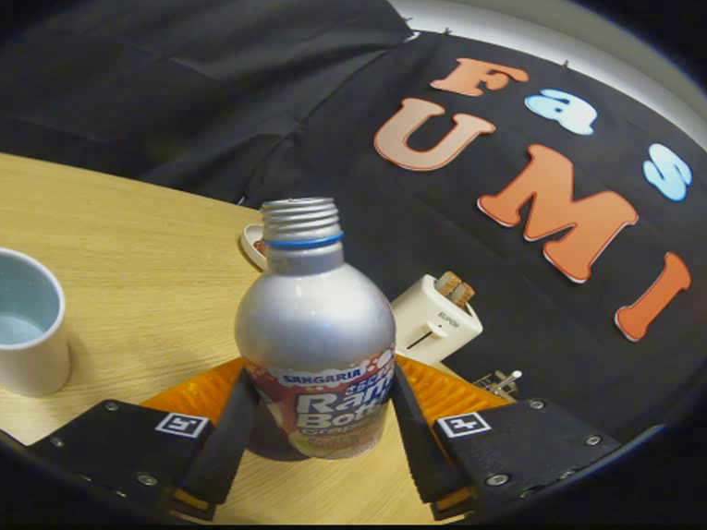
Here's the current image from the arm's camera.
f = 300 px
Q1. What distance is the small white toaster located at (436,317) from the camera at?
A1. 40.2 cm

Q2. is the camera less than 60 cm away from the wooden table located at (133,224)
A2. Yes

Q3. Is pixel (430,243) further back in the scene than the silver metal bottle located at (315,331)?
A3. Yes

Q4. What distance is the small white-rimmed dish located at (249,242) from the camera at?
A4. 51.9 cm

Q5. Guess how far pixel (253,214) is from the lens.
A5. 70.5 cm

